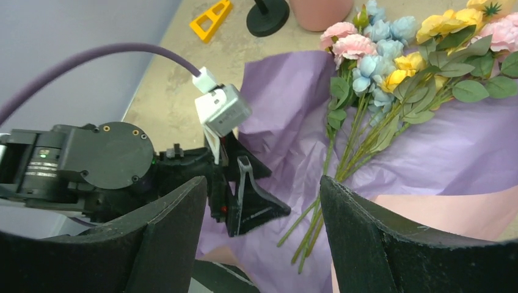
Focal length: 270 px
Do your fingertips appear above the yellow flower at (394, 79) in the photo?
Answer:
no
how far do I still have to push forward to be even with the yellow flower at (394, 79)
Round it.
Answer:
approx. 11 in
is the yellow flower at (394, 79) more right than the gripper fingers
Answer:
yes
